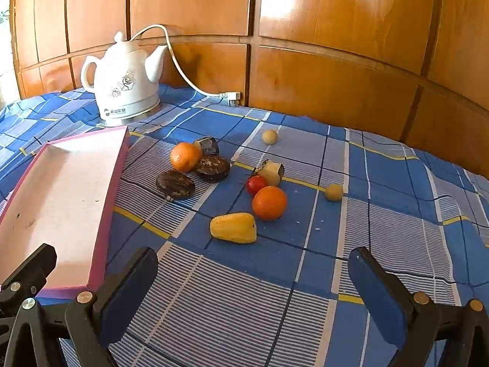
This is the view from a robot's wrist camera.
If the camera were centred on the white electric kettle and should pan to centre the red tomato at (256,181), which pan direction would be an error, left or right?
left
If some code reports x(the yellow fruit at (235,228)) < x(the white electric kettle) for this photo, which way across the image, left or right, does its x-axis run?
left
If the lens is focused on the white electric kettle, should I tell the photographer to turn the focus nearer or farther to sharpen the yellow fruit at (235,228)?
nearer
